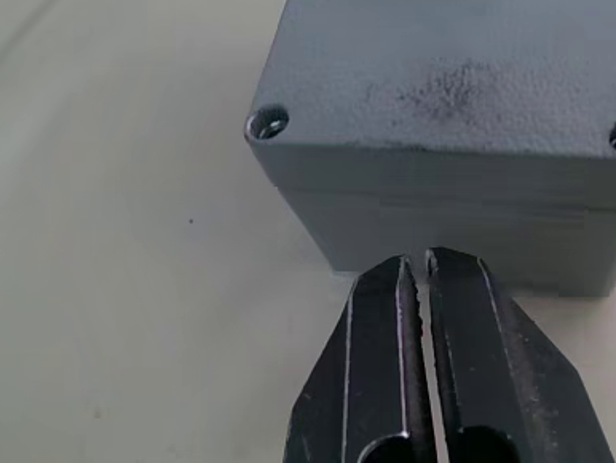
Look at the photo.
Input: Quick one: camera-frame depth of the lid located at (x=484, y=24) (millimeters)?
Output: Its depth is about 95 mm.
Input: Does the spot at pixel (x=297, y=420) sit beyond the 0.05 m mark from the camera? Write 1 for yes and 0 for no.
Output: 1
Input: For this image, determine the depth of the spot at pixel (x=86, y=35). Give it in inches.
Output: The spot at pixel (x=86, y=35) sits about 8.4 in away.
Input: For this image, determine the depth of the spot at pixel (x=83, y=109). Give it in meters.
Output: Around 0.197 m.
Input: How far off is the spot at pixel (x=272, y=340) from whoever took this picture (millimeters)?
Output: It's about 145 mm away.
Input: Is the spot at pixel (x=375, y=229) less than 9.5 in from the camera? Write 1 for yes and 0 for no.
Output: 1
